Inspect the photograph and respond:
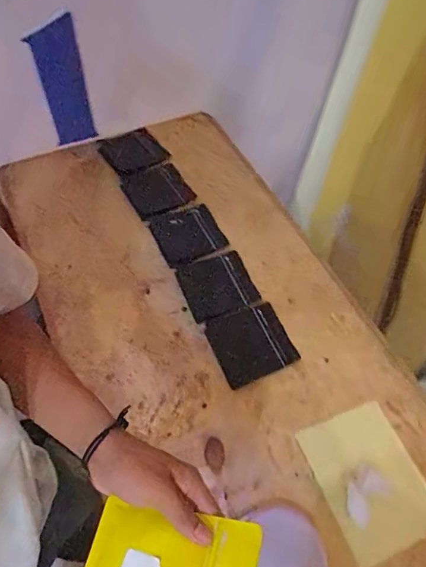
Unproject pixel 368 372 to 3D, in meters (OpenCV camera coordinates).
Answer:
(0.288, 0.165, 0.771)

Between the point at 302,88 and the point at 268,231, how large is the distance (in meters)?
0.453

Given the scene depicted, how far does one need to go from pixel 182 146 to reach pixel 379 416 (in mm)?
794

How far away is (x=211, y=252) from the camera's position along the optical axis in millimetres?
913

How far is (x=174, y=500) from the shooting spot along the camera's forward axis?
0.347m

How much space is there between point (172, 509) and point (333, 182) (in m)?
1.311

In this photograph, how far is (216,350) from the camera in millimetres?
771

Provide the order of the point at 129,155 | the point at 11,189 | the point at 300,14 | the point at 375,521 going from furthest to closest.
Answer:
the point at 129,155, the point at 11,189, the point at 300,14, the point at 375,521

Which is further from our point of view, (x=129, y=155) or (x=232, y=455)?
(x=129, y=155)

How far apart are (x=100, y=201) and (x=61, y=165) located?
5.65 inches

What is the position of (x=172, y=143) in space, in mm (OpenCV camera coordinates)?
(-107, -370, 1102)

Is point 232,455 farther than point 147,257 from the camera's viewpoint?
No

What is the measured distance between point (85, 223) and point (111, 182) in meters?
0.133

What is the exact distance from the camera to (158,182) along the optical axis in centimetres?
101.5

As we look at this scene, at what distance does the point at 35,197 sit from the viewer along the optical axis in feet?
3.086

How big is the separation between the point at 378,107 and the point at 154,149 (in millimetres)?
579

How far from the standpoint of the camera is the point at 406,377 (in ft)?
2.598

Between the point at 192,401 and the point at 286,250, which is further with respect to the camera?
the point at 286,250

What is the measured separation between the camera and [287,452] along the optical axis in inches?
27.80

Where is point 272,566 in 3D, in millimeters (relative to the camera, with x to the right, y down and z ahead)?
(85, 404, 591)

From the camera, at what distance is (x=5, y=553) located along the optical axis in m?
0.361

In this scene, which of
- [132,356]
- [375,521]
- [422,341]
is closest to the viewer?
[375,521]

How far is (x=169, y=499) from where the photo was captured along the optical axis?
34.8cm
